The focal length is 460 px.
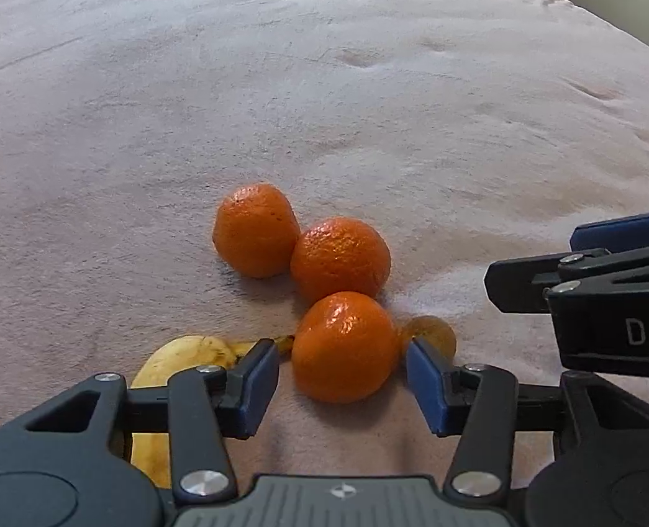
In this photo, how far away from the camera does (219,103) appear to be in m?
0.35

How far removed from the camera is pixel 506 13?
1.942 feet

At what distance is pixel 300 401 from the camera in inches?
7.76

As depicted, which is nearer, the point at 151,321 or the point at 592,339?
the point at 592,339

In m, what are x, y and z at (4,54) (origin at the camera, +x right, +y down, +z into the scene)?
(-0.398, -0.248, 0.427)

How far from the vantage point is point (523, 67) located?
17.50 inches

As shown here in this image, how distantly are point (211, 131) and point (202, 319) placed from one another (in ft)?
0.53

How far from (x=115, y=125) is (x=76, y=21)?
31.0 centimetres

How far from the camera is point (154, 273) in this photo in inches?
9.28

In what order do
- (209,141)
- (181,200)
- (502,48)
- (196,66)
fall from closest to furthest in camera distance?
(181,200) < (209,141) < (196,66) < (502,48)

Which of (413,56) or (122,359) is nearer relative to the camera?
(122,359)

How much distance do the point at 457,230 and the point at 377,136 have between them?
0.334ft

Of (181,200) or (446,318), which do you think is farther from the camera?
(181,200)

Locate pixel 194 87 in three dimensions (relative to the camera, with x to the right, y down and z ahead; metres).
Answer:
(-0.111, -0.148, 0.363)

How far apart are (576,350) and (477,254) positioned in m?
0.17

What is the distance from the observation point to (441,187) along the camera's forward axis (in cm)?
29.2

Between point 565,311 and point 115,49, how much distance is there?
486 mm

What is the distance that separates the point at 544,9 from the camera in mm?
650

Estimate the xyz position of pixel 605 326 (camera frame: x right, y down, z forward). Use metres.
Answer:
(0.058, 0.014, 0.084)

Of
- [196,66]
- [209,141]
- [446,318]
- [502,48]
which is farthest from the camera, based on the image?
[502,48]

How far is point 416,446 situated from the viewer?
0.607 feet

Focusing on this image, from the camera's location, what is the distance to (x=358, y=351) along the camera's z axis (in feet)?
0.60

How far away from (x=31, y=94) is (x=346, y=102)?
0.989 feet
